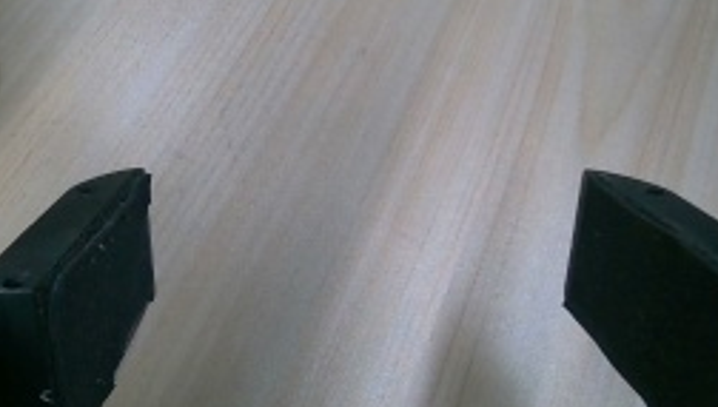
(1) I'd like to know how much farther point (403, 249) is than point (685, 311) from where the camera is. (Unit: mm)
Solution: 58 millimeters
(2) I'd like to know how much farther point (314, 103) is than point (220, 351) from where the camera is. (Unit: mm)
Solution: 26 millimeters
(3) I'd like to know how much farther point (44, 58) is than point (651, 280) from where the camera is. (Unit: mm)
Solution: 64 millimeters
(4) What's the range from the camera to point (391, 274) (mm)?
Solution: 131 millimeters
